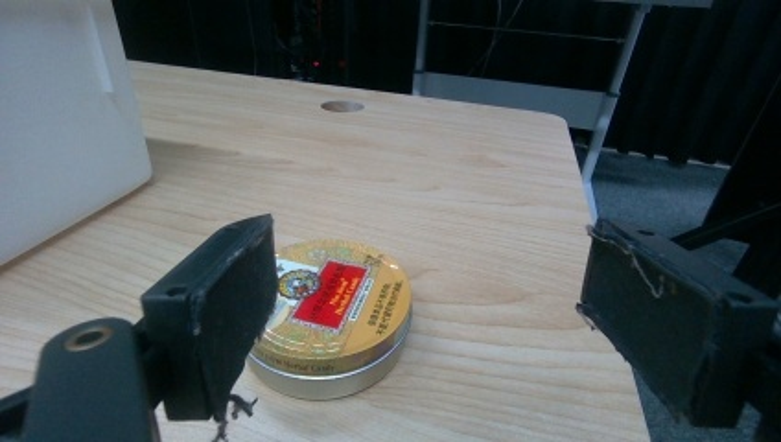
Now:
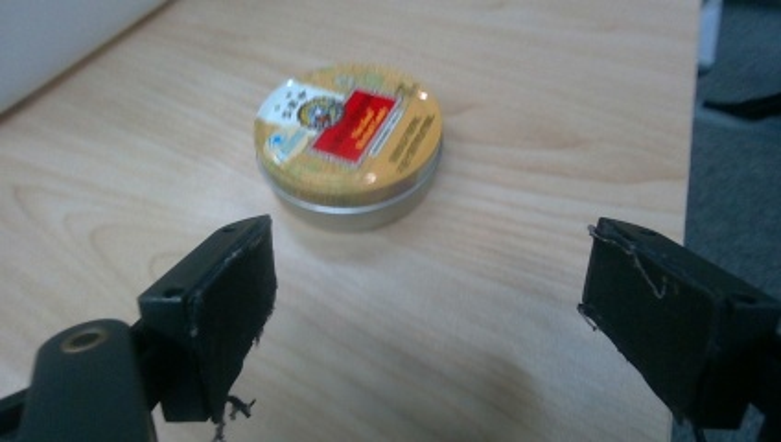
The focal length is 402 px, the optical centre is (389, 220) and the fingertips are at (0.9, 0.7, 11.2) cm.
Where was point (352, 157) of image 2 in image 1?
[332, 323]
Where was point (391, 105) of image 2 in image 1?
[362, 274]
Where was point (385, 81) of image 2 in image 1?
[354, 253]
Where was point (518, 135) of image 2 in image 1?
[472, 293]
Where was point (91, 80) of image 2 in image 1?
[49, 262]
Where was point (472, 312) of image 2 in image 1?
out of view
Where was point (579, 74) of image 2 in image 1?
[509, 239]
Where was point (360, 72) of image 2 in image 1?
[330, 246]
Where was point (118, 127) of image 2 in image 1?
[75, 308]
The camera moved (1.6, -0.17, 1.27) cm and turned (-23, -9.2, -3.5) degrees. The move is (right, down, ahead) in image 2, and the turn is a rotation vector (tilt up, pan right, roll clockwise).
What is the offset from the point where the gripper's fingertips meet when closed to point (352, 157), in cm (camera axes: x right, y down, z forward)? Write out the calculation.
Same point in image 1: (332, 323)
Lens distortion: small
Without the rotation = (332, 323) rotated by (23, 9.2, 3.5) degrees = (397, 157)
Parallax in x = 397 - 352 = 45 px
Pixels from centre = 397 - 389 = 8 px
Depth = (focal length * move right - pixels from centre * move ahead) / parallax = (402 * 1.6 - 8 * 1.27) / 45 = (643.2 - 10.16) / 45 = 633.04 / 45 = 14.1 cm
Right of the camera = (x - centre x) * depth / focal length = (352 - 389) * 14.1 / 402 = -1.3 cm
Down from the camera = (y - centre y) * depth / focal length = (157 - 220) * 14.1 / 402 = -2.2 cm
Offset = (right, down, depth) - fingertips = (-1.3, -2.2, 14.1) - (0.9, 0.7, 11.2) = (-2.2, -2.9, 2.9) cm
Would closing now pinch that exact spot? no
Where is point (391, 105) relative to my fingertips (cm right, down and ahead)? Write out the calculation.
Same point in image 1: (362, 274)
Lens distortion: small
Without the rotation = (362, 274) rotated by (23, 9.2, 3.5) degrees = (429, 110)
Parallax in x = 429 - 391 = 38 px
Pixels from centre = 429 - 389 = 40 px
Depth = (focal length * move right - pixels from centre * move ahead) / parallax = (402 * 1.6 - 40 * 1.27) / 38 = (643.2 - 50.8) / 38 = 592.4 / 38 = 15.6 cm
Right of the camera = (x - centre x) * depth / focal length = (391 - 389) * 15.6 / 402 = 0.1 cm
Down from the camera = (y - centre y) * depth / focal length = (105 - 220) * 15.6 / 402 = -4.5 cm
Offset = (right, down, depth) - fingertips = (0.1, -4.5, 15.6) - (0.9, 0.7, 11.2) = (-0.8, -5.2, 4.4) cm
Would closing now pinch that exact spot? no
